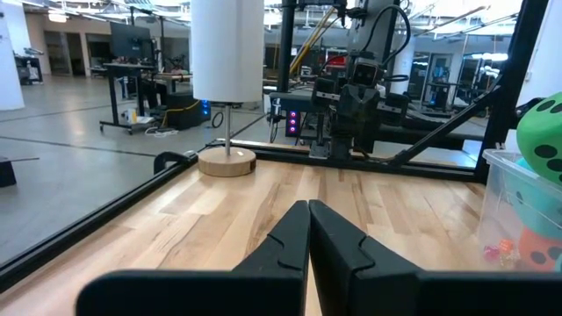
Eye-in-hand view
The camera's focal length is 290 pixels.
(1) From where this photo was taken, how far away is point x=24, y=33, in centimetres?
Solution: It's about 520.8 centimetres away.
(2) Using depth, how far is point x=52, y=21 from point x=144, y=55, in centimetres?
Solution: About 322.6 centimetres, straight-line.
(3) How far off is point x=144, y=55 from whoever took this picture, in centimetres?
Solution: Depth: 389.1 centimetres.
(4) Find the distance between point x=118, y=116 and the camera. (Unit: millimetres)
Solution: 4275 millimetres.
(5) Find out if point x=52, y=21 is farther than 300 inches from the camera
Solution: No.
